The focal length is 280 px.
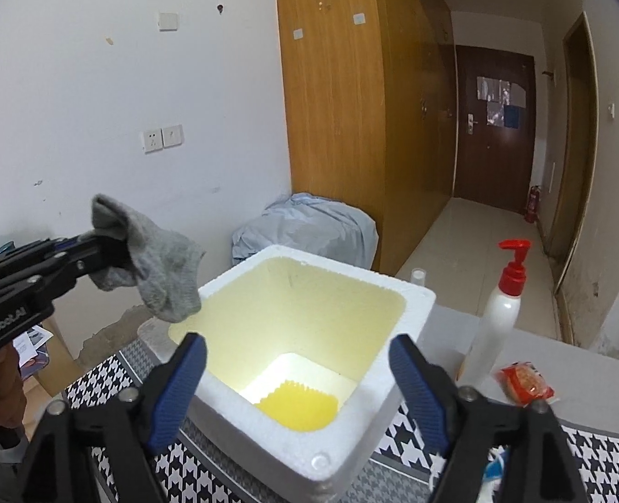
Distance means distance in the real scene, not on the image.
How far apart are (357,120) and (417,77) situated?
2.198 ft

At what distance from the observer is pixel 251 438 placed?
115 mm

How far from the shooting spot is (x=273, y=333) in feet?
1.030

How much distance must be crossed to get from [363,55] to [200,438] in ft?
4.680

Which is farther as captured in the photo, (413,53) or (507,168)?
(507,168)

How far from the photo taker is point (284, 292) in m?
0.296

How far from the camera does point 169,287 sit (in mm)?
137

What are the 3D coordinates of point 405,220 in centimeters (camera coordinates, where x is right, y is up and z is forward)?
(62.3, 20.4, 174.5)

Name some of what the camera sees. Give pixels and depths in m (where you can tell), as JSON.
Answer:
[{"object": "yellow sponge", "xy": [299, 410], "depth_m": 0.268}, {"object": "white foam box", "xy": [379, 413], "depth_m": 0.134}, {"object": "sock", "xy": [159, 270], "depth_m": 0.132}, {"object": "houndstooth-patterned table", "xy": [599, 465]}, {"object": "red snack packet", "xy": [524, 383], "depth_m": 0.248}]

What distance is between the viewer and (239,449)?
0.153 m

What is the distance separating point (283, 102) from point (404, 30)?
0.847m

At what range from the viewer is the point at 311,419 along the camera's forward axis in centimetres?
25.8

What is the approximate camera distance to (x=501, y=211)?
2.907m

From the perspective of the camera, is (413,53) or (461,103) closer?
(413,53)

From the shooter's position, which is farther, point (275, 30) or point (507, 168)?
point (507, 168)

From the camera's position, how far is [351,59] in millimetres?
1096

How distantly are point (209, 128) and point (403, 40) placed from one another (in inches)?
45.19

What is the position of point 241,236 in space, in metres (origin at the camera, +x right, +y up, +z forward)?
(-0.325, 0.071, 1.319)
